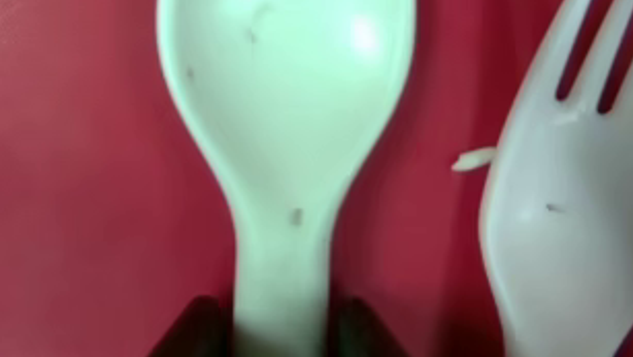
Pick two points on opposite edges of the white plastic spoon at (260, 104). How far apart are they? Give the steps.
True size ≈ 3.0 cm
Edge pixels: (176, 104), (396, 104)
Size in pixels = 396 − 176 = 220 px
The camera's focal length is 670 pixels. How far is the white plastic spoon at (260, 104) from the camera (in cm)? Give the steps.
Distance from the camera = focal length × true size / size in pixels = 670 × 3.0 / 220 = 9.1 cm
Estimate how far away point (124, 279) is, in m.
0.10
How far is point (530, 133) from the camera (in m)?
0.09
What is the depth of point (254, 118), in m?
0.09
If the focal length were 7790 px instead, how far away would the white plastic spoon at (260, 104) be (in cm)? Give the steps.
Distance from the camera = focal length × true size / size in pixels = 7790 × 3.0 / 220 = 106.2 cm
